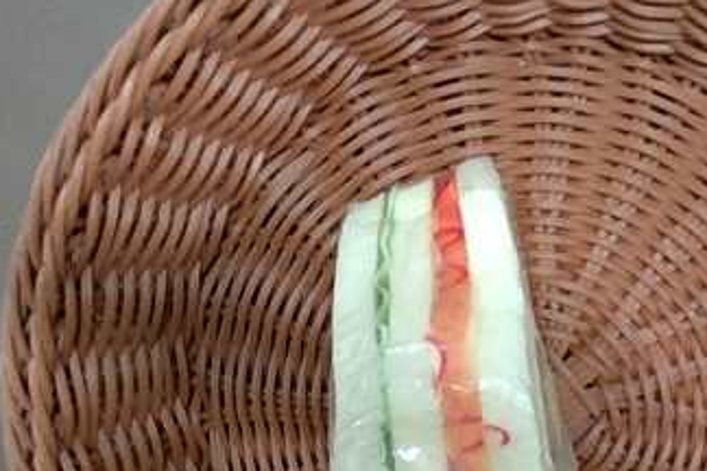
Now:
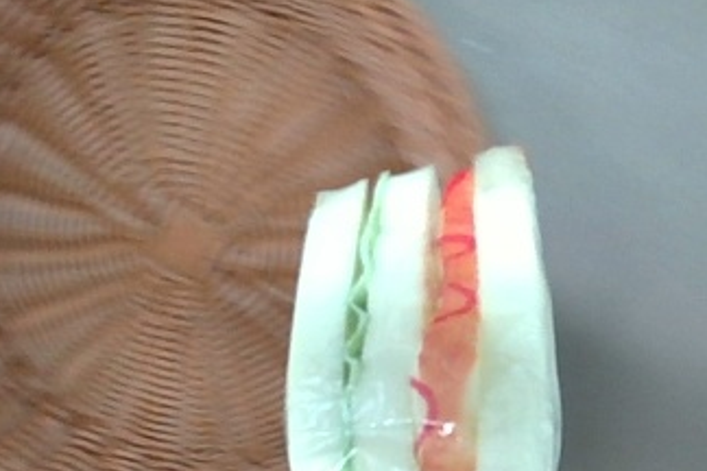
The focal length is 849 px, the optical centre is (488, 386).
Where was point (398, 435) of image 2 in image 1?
moved
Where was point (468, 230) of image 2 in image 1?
moved
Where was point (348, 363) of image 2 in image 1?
moved
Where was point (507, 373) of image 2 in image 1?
moved
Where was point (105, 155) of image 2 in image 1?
hidden
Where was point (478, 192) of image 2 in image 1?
moved
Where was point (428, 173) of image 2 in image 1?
moved
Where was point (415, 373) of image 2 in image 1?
moved
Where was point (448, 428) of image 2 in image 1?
moved
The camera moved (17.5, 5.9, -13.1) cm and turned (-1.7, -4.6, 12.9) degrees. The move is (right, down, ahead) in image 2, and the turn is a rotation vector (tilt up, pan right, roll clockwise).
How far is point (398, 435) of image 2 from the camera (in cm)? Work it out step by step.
Same point in image 1: it moved, so can't triangulate
Estimated depth ≈ 13.8 cm
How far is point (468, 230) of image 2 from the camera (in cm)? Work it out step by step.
Same point in image 1: it moved, so can't triangulate
Estimated depth ≈ 15.1 cm
